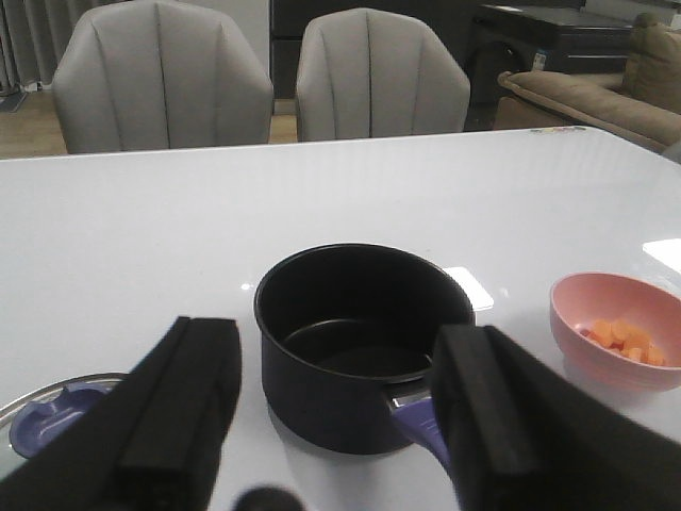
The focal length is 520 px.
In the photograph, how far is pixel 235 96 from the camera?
1.247 metres

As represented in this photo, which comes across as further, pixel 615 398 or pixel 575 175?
pixel 575 175

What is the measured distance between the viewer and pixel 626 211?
0.775 meters

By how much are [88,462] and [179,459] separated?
0.039 ft

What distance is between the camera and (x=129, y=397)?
0.274ft

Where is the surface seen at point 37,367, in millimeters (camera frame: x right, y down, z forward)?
(-255, 114, 442)

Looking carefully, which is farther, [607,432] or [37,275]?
[37,275]

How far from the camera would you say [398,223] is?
702 mm

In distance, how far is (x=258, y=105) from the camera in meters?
1.238

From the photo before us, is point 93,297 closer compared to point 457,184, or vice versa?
point 93,297

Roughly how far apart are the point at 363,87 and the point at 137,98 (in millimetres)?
560

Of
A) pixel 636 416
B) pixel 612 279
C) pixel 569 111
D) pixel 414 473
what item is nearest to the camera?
pixel 414 473

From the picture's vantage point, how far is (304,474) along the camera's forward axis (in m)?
0.370

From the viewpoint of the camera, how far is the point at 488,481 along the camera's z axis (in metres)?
0.081

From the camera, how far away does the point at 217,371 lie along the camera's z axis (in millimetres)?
92

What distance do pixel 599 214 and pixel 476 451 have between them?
765 mm

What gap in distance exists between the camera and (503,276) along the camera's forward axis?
60.4 centimetres

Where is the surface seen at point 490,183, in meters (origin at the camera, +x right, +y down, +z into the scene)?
(0.236, -0.076, 0.830)

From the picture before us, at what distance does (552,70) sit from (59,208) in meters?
1.749

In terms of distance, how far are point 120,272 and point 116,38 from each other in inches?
32.30

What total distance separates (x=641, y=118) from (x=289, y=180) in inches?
44.60

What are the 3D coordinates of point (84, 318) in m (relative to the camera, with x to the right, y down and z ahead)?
(-0.243, 0.082, 0.497)

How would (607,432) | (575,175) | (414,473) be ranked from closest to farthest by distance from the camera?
(607,432) < (414,473) < (575,175)
